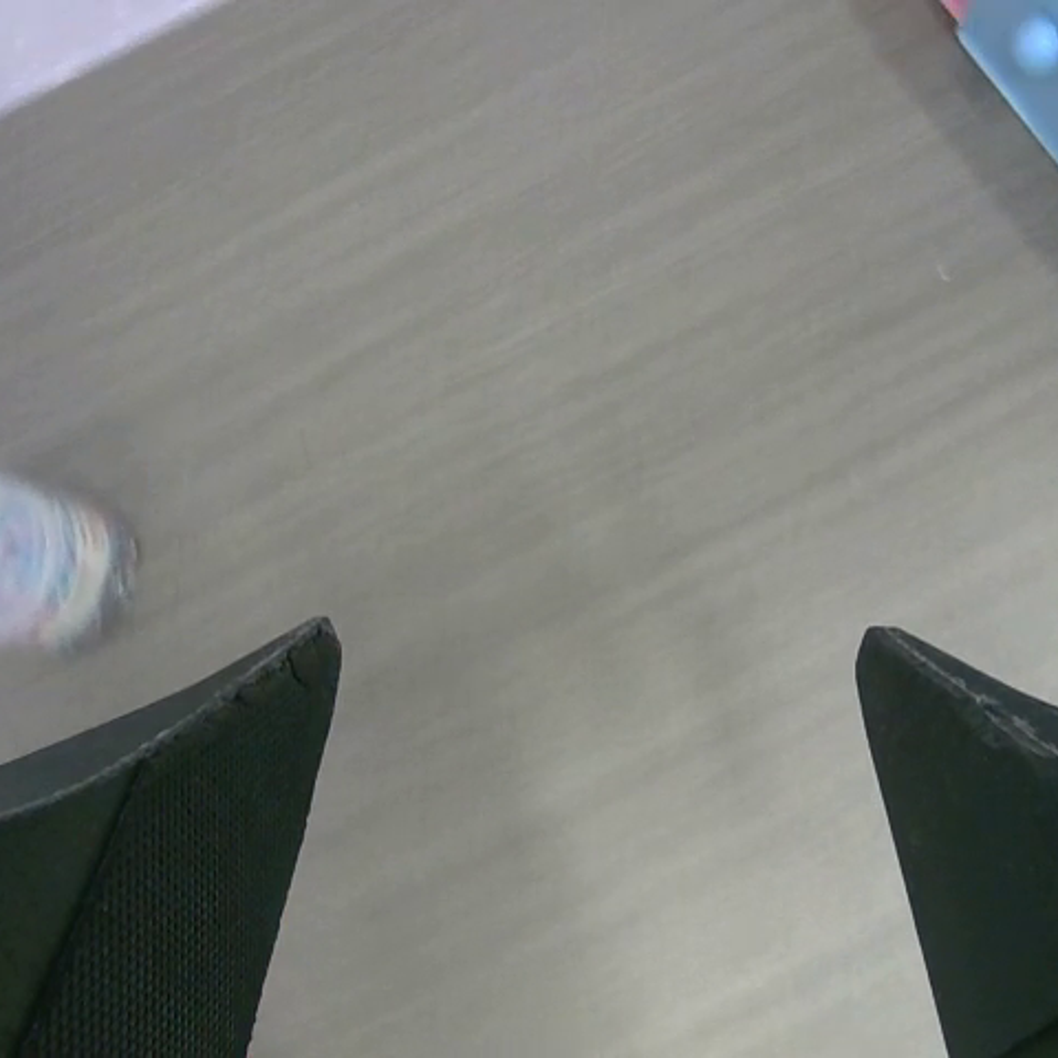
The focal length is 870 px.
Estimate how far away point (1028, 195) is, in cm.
33.7
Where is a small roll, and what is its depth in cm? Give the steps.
Location: (18, 563)
Edge pixels: (22, 645), (29, 480)
Size in pixels = sqrt((29 - 22)^2 + (645 - 480)^2) = 165 px
Physical size: about 5.9 cm
Depth = focal length * physical size / size in pixels = 870 * 5.9 / 165 = 31.1 cm
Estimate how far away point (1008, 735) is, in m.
0.096
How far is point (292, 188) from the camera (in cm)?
36.6
